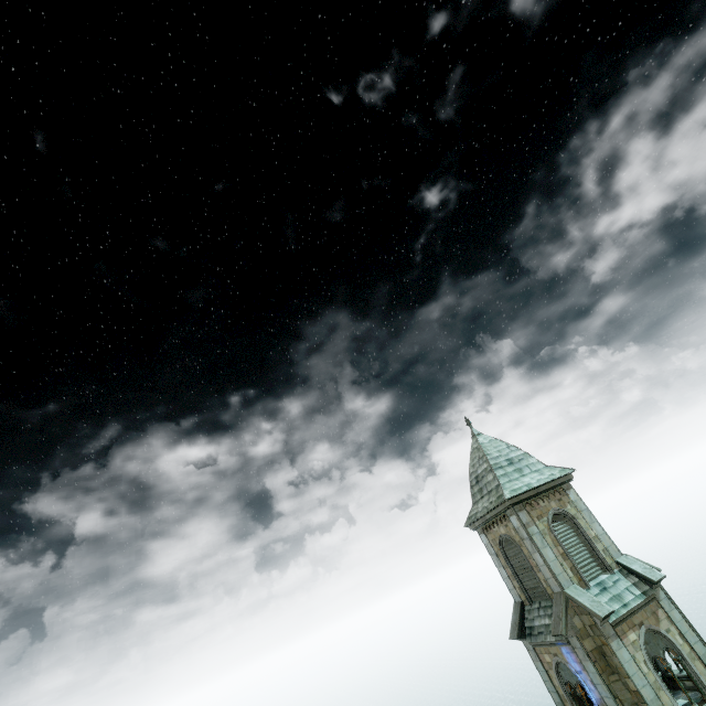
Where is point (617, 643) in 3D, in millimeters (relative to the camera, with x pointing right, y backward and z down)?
(12384, -16547, 13625)

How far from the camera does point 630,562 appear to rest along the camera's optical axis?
19562 millimetres

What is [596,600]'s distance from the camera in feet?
57.3

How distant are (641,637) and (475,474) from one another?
10.8 meters

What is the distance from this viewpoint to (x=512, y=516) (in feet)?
68.8

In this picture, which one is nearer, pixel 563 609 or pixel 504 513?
pixel 563 609

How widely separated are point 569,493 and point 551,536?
3465 millimetres

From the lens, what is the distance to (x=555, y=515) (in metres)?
21.2

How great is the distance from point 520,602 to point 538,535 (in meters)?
4.98

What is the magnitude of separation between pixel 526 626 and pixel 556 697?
322 cm

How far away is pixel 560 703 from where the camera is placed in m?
18.9

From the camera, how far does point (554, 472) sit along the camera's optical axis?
74.3ft

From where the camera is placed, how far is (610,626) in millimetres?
16984

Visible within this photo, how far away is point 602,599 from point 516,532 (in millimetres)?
4624

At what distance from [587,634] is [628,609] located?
237cm

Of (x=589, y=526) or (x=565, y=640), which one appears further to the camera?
(x=589, y=526)

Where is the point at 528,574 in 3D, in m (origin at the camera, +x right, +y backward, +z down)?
(10.30, -20.66, 12.94)

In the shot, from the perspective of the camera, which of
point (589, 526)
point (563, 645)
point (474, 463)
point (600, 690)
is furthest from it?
point (474, 463)

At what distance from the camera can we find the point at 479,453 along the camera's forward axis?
81.8 feet

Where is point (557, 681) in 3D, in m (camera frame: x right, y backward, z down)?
(10.92, -18.84, 17.52)

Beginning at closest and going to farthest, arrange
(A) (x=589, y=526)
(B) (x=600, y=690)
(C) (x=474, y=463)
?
(B) (x=600, y=690) < (A) (x=589, y=526) < (C) (x=474, y=463)

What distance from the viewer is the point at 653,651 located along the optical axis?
16.8 m

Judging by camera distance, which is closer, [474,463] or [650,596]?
[650,596]
